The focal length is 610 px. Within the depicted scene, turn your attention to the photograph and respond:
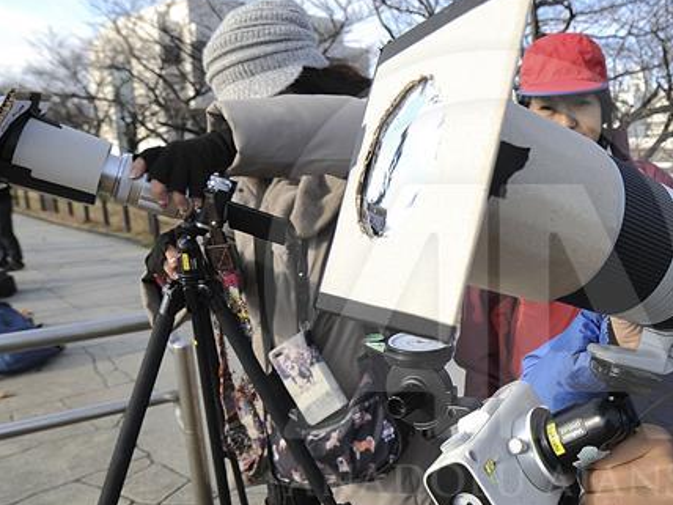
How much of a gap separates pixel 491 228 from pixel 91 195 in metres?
0.98

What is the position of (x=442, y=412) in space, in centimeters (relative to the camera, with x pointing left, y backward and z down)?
(-21, -115, 31)

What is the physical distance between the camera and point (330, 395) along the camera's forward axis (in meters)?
1.57

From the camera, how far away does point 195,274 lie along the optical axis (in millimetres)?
1556

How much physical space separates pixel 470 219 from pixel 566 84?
6.00 feet

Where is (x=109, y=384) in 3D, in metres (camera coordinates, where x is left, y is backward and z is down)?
(1.64, -5.27, 1.03)

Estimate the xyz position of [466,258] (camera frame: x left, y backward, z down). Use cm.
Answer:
(-12, -53, 1)

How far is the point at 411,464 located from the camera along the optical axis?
172 cm

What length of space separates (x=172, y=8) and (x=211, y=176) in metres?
14.5

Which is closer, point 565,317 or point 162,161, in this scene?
point 162,161

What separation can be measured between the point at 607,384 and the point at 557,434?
22 cm

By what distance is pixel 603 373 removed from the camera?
0.85 meters

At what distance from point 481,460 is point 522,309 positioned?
4.16ft

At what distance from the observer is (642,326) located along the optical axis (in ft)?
2.70

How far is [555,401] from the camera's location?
1167 millimetres

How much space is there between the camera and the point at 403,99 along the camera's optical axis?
2.58ft

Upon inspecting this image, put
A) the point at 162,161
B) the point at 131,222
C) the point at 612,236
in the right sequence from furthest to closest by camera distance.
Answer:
1. the point at 131,222
2. the point at 162,161
3. the point at 612,236

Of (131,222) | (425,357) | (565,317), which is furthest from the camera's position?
(131,222)

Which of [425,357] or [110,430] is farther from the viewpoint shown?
[110,430]

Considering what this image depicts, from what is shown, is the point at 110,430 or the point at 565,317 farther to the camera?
the point at 110,430

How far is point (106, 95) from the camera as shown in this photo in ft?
61.6

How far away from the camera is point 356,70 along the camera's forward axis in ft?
6.38

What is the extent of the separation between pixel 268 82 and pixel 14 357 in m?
4.78
